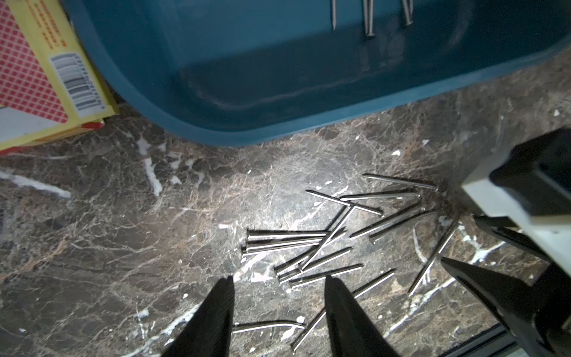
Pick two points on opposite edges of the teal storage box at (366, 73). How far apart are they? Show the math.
Actual size ≈ 17.7 cm
Endpoints: (101, 73), (510, 73)
Size in pixels = 510 - 101 = 409 px
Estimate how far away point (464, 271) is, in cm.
16.9
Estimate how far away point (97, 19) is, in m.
0.07
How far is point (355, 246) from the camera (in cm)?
18.6
